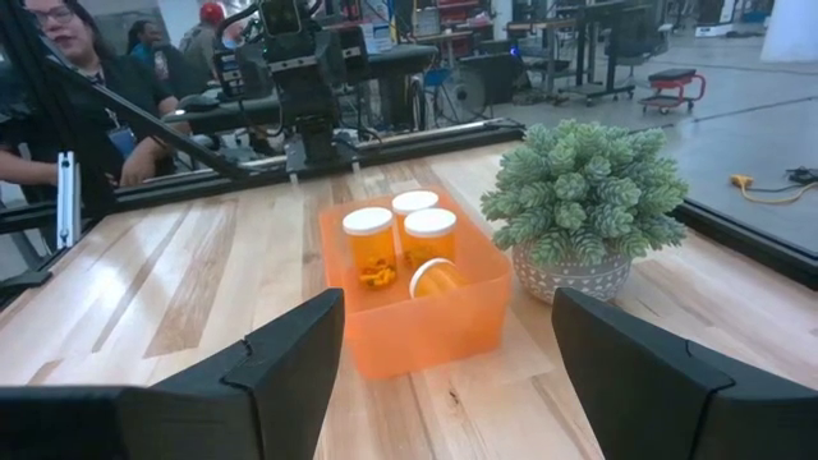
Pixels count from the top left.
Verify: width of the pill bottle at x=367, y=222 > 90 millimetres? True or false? False
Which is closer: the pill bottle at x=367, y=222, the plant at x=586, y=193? That would be the plant.
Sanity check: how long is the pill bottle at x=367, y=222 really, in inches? I make the pill bottle at x=367, y=222 about 2.9 inches.
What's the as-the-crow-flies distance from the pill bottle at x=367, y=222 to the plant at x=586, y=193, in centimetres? Best guess: 18.2 centimetres.
